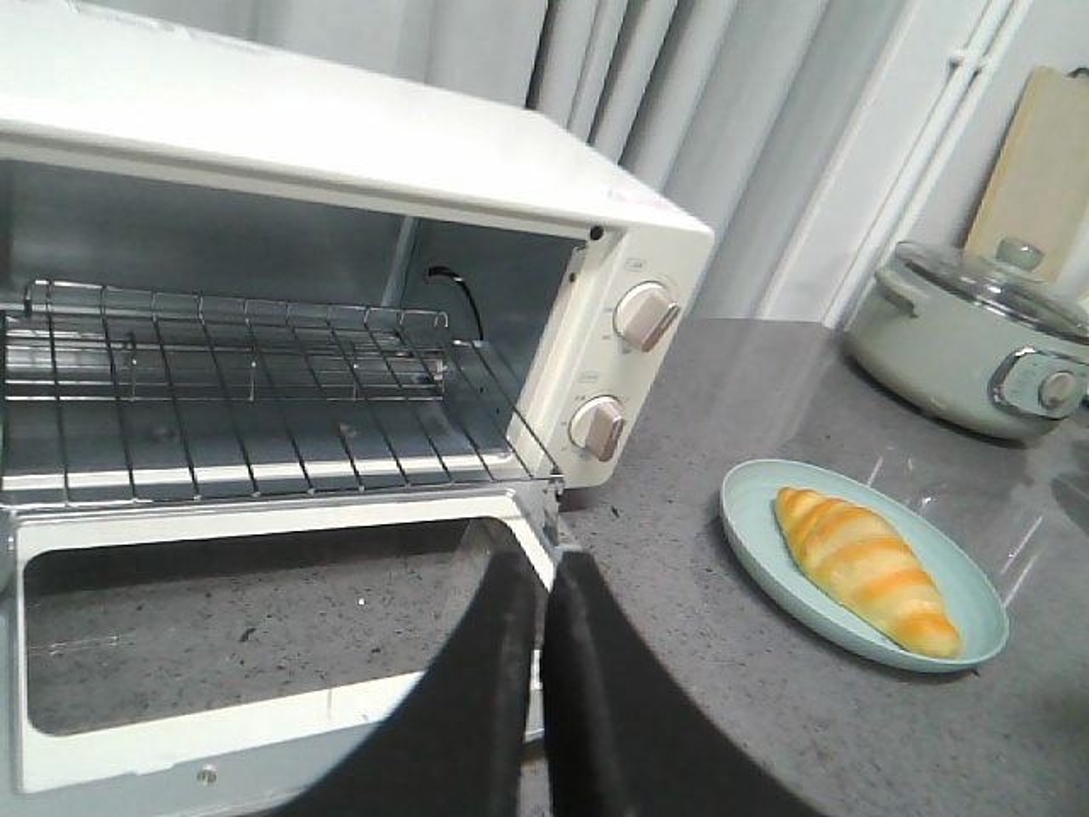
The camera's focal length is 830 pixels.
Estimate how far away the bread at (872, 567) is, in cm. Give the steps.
True size ≈ 5.5 cm
Edge pixels: (846, 605), (896, 533)
Size in the image = √((896 - 846)² + (605 - 533)²) = 88 px
Depth = focal length · true size / size in the image = 830 · 5.5 / 88 = 51.9 cm
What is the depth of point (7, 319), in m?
0.466
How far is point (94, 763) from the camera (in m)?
0.271
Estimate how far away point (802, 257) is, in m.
1.036
